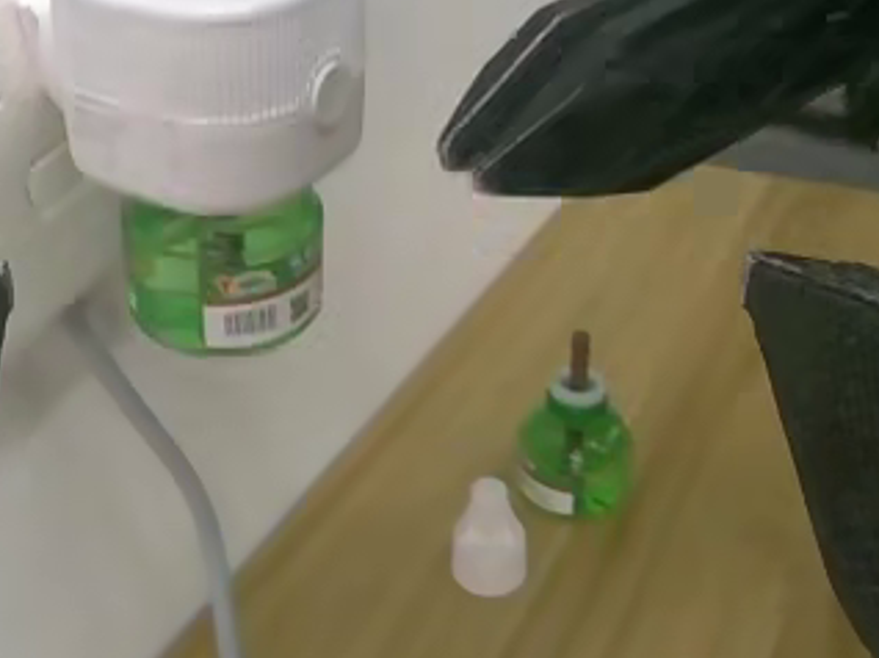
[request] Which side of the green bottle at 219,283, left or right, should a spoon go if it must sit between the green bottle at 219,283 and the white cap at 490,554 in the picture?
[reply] right
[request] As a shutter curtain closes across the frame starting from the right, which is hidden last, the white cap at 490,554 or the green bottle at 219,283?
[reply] the green bottle
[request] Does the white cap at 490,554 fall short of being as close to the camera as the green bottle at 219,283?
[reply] yes
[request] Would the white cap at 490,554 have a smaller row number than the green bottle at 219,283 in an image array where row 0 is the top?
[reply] no
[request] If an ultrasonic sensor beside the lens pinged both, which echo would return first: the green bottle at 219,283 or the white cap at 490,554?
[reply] the green bottle
